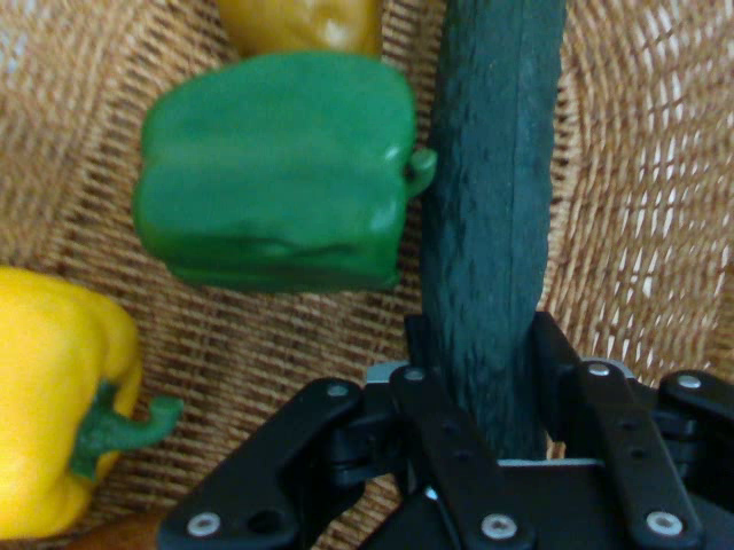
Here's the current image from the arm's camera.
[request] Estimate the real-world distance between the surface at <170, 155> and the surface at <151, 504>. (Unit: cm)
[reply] Around 11.8 cm, point to point.
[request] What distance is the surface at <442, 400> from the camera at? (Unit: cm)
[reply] Around 13.4 cm.
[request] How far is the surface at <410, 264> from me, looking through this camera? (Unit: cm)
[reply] Roughly 24.8 cm from the viewpoint.
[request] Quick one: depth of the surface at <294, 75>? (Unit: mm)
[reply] Close to 189 mm.
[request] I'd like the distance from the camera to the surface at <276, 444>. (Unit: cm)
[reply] Roughly 12.4 cm from the viewpoint.
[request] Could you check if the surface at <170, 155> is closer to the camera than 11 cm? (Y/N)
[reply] N
